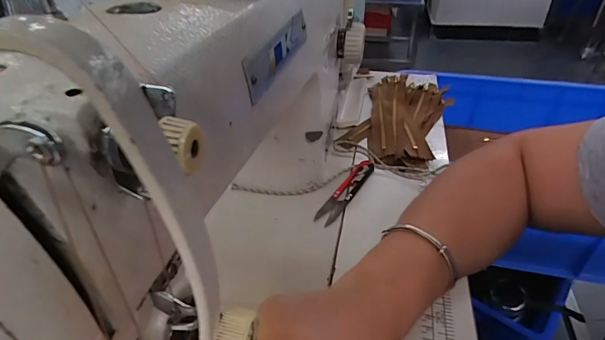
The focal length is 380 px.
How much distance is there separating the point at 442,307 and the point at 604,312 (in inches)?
40.92

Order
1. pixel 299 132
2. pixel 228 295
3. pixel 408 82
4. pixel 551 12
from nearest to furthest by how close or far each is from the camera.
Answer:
pixel 228 295, pixel 299 132, pixel 408 82, pixel 551 12

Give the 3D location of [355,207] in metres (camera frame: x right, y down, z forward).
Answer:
(0.054, 0.038, 0.393)

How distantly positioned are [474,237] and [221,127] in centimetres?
21.7

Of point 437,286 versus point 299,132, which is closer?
point 437,286

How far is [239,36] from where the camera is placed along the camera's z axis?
0.182m

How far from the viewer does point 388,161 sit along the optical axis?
445 millimetres

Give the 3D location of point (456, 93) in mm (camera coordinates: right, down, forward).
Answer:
(319, -158, 791)

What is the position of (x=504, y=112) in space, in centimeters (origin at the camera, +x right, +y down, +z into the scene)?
(41.6, -11.9, 79.0)

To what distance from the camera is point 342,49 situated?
41.0 centimetres

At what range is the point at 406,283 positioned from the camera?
0.252m

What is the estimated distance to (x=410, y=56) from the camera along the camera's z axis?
2.576 metres

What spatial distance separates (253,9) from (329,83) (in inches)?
10.88

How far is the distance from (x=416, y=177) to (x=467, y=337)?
0.183m

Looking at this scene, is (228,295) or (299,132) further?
(299,132)

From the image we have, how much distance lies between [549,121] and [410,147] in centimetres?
49.6

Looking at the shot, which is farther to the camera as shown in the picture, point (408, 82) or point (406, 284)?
point (408, 82)

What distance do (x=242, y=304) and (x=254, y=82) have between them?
19.1 cm

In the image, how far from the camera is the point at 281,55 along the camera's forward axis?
23.0 centimetres

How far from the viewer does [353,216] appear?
387mm

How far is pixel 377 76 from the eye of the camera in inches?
24.73

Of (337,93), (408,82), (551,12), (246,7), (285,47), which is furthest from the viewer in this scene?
(551,12)

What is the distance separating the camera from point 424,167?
16.92 inches
